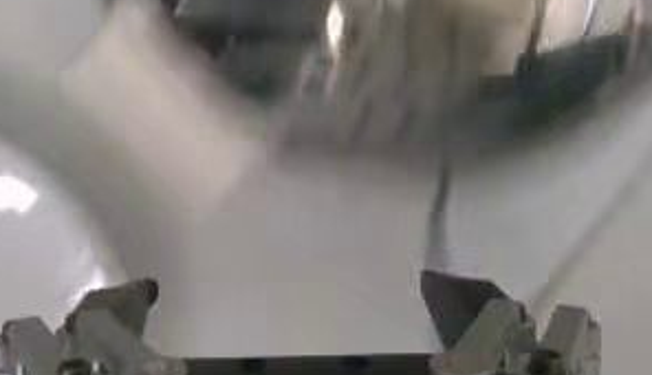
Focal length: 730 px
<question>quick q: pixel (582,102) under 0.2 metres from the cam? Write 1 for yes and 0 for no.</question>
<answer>0</answer>
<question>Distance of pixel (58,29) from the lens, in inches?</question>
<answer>~17.6 inches</answer>
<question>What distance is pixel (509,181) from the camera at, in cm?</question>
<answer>~56.8 centimetres</answer>
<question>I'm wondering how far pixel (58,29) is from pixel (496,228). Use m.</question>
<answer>~0.349 metres</answer>
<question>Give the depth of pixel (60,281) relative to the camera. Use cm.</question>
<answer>~45.3 centimetres</answer>
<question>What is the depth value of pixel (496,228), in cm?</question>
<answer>~56.8 centimetres</answer>
